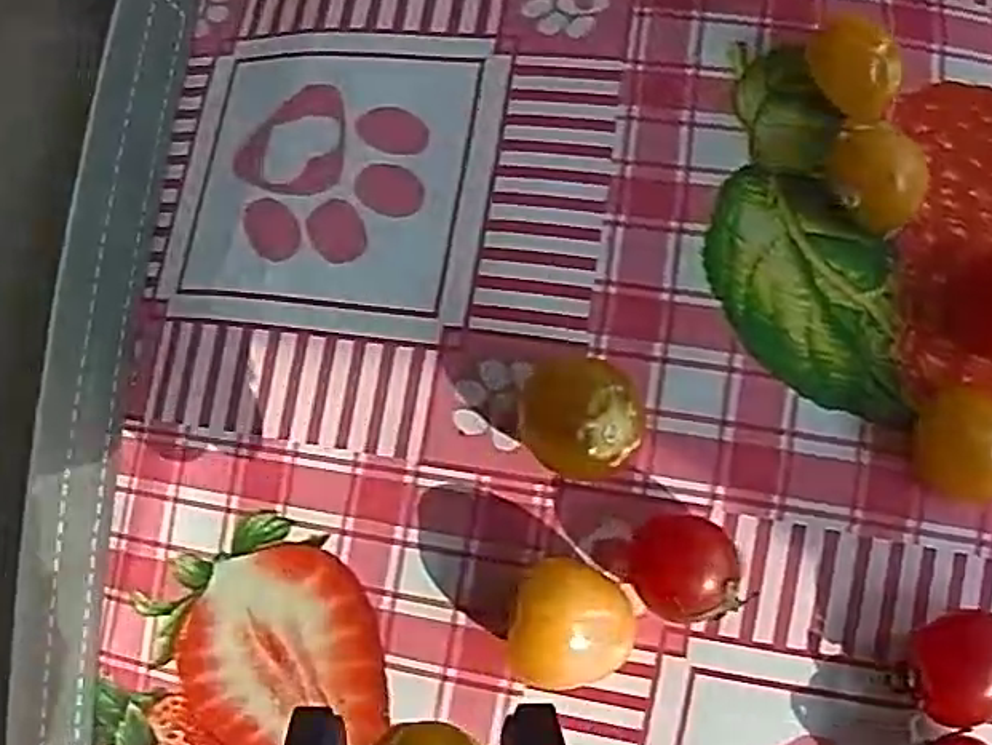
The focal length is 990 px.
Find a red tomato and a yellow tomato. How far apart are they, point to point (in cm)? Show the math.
Red tomato: at (968, 659), depth ≈ 15.2 cm
Yellow tomato: at (569, 638), depth ≈ 17.2 cm
Offset across the image ≈ 7.0 cm
Depth offset = 17.2 - 15.2 = 2.0 cm
Distance = √(offset across the image² + depth offset²) = √(7.0² + 2.0²) = 7.3 cm
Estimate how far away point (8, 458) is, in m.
0.230
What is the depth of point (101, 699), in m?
0.219
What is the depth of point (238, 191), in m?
0.222
